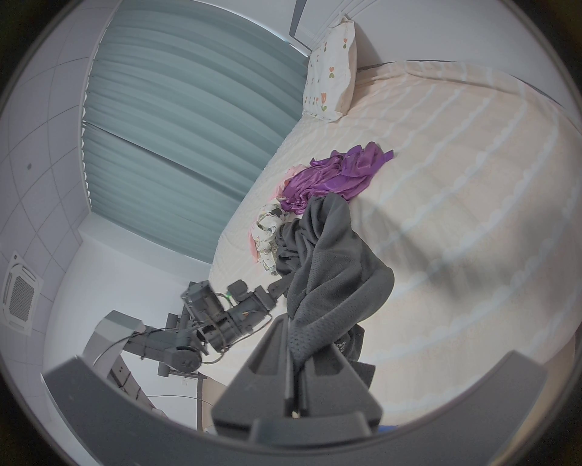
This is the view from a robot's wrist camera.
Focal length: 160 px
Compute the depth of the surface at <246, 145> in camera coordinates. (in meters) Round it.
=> 1.43 m
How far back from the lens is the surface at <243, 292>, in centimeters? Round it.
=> 29 cm
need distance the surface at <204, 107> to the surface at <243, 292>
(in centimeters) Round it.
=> 167 cm
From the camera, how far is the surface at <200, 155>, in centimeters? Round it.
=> 144 cm
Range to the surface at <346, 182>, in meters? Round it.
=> 0.33 m
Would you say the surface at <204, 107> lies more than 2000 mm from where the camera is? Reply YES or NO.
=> NO
